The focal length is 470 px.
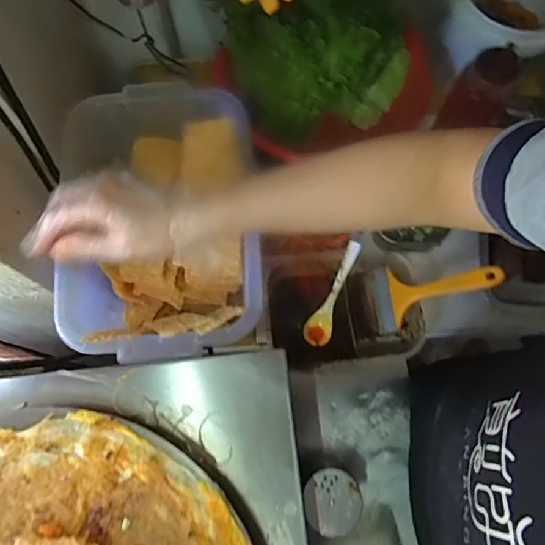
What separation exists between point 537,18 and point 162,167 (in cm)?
62.2

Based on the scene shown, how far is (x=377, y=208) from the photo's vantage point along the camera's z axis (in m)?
0.372

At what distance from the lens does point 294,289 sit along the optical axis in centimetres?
68.4

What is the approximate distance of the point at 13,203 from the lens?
49.3 cm

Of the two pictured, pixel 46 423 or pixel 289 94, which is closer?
pixel 46 423

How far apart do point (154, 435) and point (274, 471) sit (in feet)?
0.366

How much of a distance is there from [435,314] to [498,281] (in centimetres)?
11.7

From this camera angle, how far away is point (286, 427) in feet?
1.425

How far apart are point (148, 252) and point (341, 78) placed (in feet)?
1.348

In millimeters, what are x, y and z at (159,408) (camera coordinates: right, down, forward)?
(-106, 127, 440)

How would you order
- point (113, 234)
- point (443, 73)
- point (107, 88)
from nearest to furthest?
point (113, 234), point (443, 73), point (107, 88)

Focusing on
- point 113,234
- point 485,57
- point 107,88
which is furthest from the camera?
point 107,88

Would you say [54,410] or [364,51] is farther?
[364,51]

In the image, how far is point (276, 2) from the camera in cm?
31.1

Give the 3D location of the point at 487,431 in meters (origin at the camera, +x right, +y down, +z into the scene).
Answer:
(0.139, 0.103, 0.304)

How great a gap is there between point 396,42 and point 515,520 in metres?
0.607

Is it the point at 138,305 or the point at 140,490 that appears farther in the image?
the point at 138,305

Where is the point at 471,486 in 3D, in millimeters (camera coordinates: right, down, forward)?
(134, 144, 317)

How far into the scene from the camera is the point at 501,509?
0.905 feet

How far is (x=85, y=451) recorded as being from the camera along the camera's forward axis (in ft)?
1.300

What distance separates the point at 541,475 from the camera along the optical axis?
0.253 metres

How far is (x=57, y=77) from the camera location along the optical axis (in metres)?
0.749

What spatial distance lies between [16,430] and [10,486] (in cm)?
4.4
